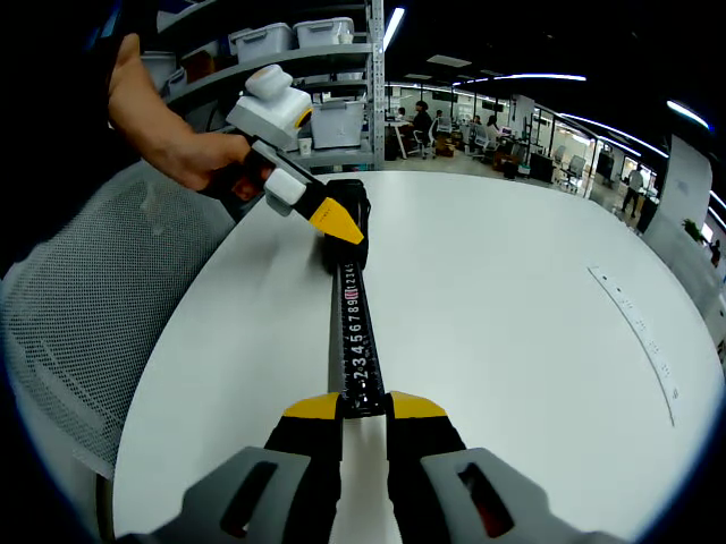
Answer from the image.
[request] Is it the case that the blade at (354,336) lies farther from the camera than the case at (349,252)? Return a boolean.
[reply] false
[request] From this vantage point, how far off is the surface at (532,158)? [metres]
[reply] 3.487 metres
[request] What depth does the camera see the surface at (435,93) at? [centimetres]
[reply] 454.8 centimetres
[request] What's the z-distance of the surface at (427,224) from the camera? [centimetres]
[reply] 34.5 centimetres
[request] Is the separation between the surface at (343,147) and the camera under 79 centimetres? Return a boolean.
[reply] false
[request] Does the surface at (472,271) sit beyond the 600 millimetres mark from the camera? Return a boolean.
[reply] false
